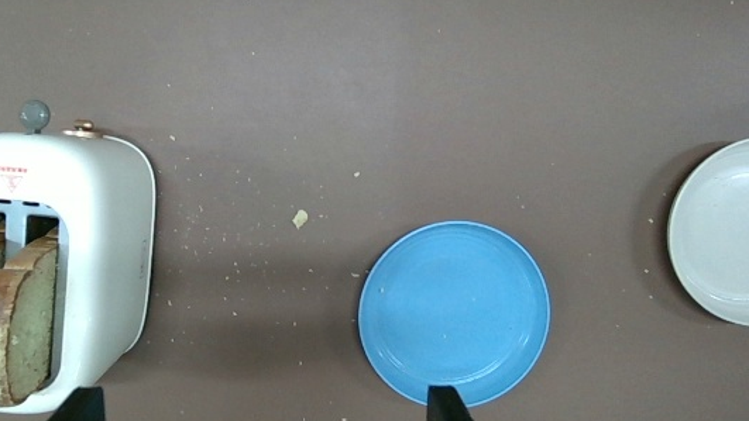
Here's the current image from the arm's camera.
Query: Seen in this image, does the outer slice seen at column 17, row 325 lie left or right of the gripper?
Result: Left.
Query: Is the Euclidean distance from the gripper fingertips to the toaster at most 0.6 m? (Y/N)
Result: Y.
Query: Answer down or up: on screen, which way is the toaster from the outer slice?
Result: Up.
